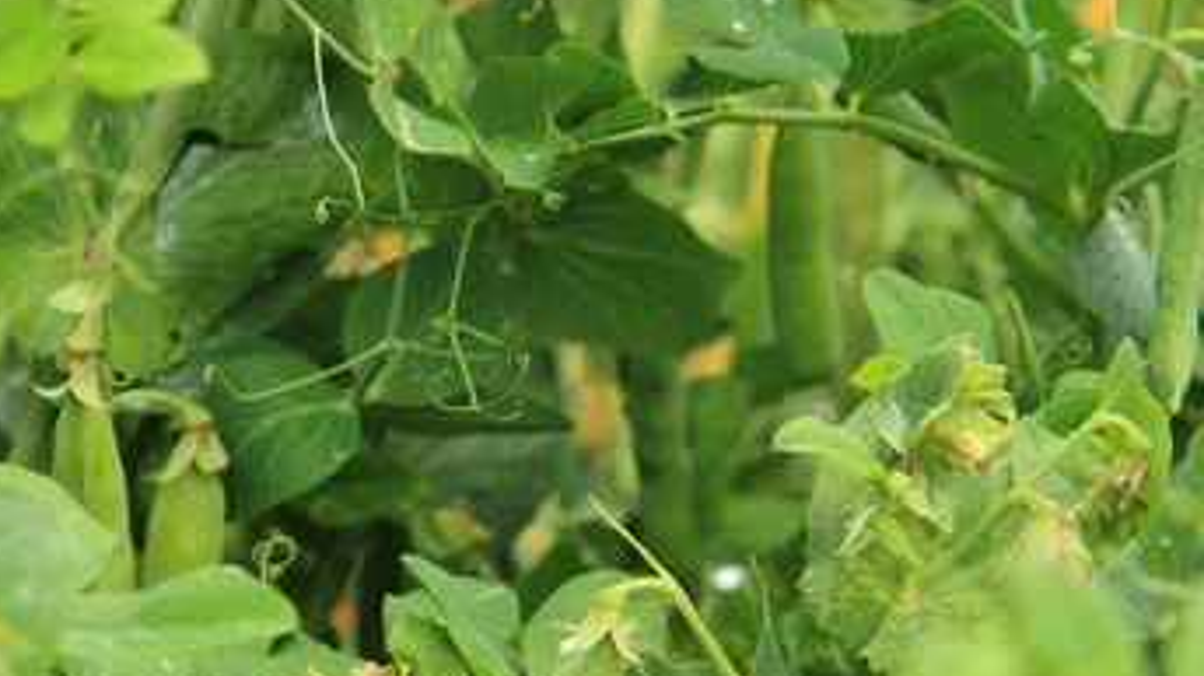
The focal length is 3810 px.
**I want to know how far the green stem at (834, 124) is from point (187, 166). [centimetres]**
10.2cm

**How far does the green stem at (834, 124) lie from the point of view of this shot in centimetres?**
58.4cm

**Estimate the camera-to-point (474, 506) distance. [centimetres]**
65.8cm

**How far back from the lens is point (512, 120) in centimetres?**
59.1cm

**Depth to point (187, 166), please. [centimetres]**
60.2cm

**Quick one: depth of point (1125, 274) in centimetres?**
58.1cm

